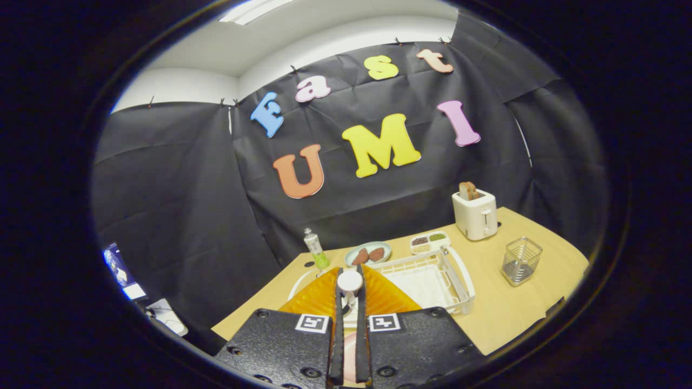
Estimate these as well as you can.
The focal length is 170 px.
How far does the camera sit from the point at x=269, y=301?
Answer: I'd say 18.7 inches.
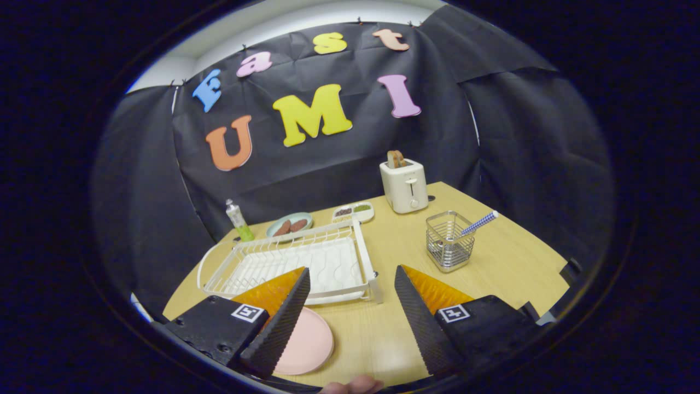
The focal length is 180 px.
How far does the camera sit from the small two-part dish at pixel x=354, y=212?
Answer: I'd say 26.5 inches.
